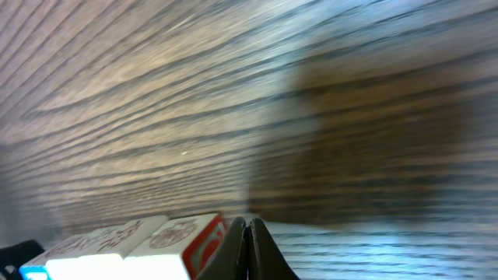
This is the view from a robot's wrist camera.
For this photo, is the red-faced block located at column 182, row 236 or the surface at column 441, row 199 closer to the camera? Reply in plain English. That's the surface at column 441, row 199.
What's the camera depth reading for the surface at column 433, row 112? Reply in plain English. I'd say 7.2 centimetres.
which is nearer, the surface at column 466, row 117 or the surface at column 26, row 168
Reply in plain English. The surface at column 466, row 117, by the look of it.
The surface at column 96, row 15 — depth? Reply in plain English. 11.0 centimetres from the camera.
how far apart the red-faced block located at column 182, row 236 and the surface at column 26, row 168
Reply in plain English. About 14.0 centimetres, straight-line.
